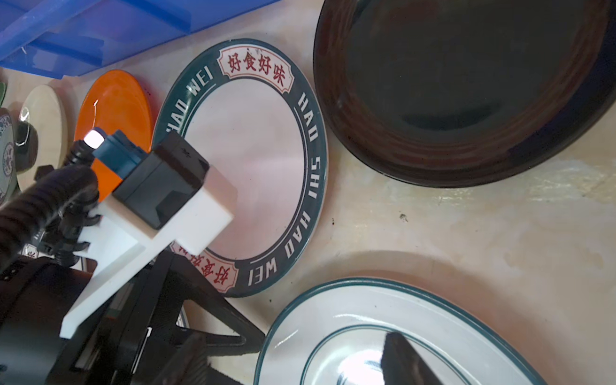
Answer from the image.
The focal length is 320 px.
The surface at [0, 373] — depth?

It's 5.4 inches away.

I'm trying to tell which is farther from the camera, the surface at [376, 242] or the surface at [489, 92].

The surface at [376, 242], it's more distant.

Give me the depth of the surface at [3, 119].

18.6 inches from the camera.

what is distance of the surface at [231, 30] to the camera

That's 10.1 inches.

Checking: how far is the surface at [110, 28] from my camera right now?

Maybe 10.2 inches.

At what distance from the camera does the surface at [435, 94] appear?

Estimated at 6.9 inches.

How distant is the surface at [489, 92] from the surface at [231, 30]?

approx 7.9 inches

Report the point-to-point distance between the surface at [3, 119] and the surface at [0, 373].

That's roughly 20.5 inches.

